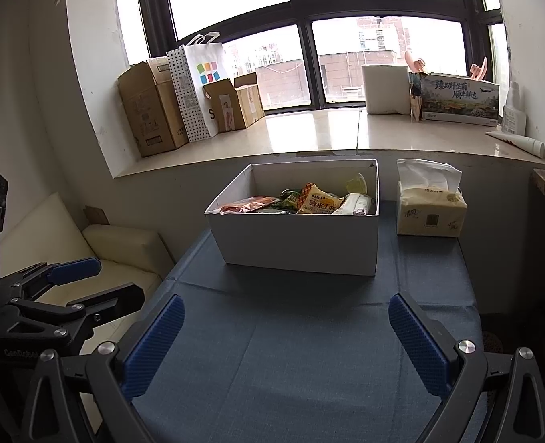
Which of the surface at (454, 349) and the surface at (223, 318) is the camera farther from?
the surface at (223, 318)
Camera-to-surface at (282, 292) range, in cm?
39.4 centimeters
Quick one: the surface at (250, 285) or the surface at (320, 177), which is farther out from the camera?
the surface at (320, 177)
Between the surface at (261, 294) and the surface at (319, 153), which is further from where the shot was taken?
the surface at (319, 153)
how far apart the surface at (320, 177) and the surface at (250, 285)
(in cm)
27.4 centimeters
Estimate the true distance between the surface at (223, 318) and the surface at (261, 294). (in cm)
7.6 centimeters
